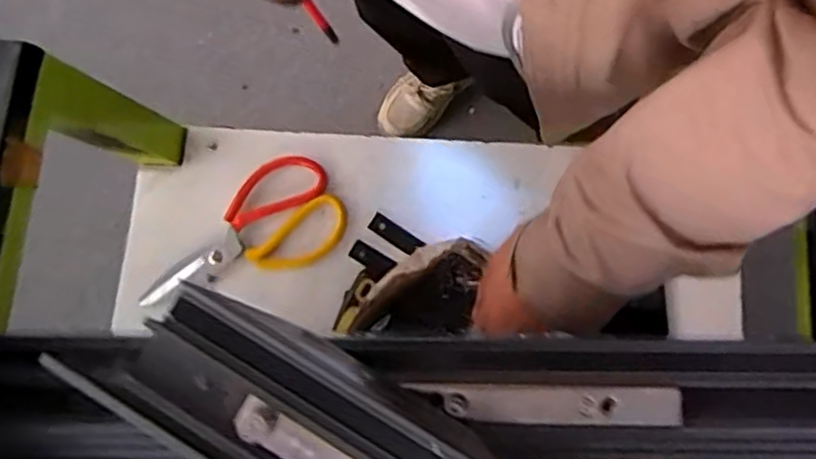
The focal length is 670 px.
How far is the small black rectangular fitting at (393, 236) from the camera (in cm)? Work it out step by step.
Endpoints: (371, 218), (417, 249)
True size ≈ 5.4 cm
Size in the image = √((417 − 371)² + (249 − 218)²) = 55 px
Depth = focal length × true size ÷ size in the image = 670 × 5.4 ÷ 55 = 65.8 cm
